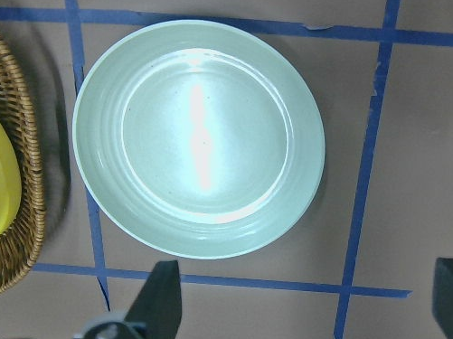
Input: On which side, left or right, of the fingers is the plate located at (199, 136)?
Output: Left.
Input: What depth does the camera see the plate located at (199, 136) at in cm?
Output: 34.6 centimetres.
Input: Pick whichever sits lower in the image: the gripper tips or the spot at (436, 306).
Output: The spot at (436, 306).
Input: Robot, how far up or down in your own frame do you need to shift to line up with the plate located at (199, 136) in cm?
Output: 2.4 centimetres up.
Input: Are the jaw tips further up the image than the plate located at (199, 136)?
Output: No.
